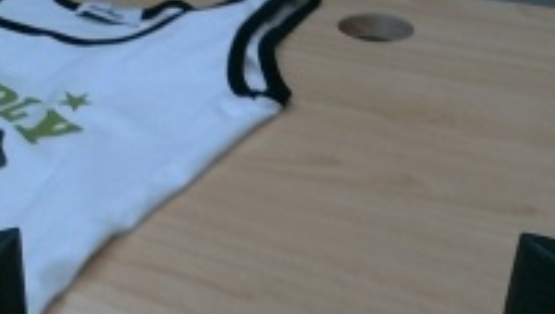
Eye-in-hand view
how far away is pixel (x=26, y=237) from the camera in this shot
22.7 centimetres

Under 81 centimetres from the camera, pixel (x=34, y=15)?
Yes

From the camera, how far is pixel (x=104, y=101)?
32.2 centimetres

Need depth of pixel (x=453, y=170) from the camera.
28.3 centimetres

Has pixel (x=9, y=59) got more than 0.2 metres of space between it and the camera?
Yes

